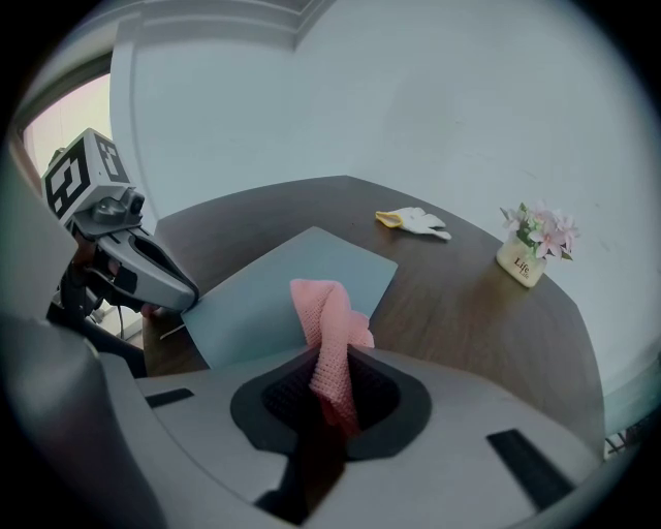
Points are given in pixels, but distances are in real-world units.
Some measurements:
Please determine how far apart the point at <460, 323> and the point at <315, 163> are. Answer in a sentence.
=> The direct distance between the point at <460, 323> and the point at <315, 163> works out to 0.755 m.
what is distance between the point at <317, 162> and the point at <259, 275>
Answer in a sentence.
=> Between the point at <317, 162> and the point at <259, 275>, the distance is 0.667 m.
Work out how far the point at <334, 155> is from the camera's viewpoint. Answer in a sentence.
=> The distance from the camera to the point at <334, 155> is 0.690 m.
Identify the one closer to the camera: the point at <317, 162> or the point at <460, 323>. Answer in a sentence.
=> In the depth comparison of the point at <317, 162> and the point at <460, 323>, the closer one is the point at <460, 323>.
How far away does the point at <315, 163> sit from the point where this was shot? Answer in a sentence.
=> In camera coordinates, the point at <315, 163> has a depth of 0.636 m.
